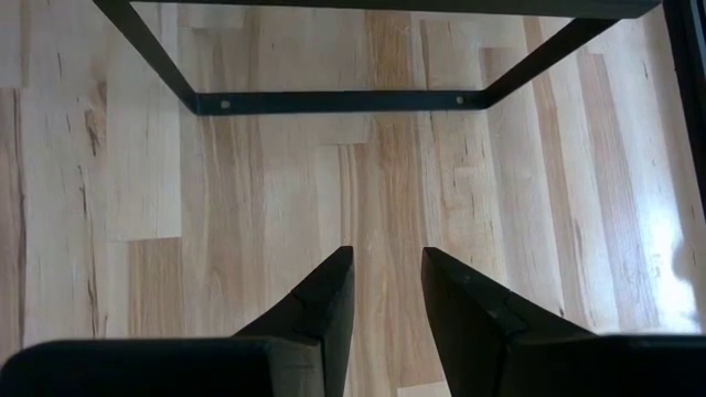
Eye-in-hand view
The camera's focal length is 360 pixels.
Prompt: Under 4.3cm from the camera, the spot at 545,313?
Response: No

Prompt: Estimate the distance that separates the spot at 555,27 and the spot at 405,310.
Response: About 262mm

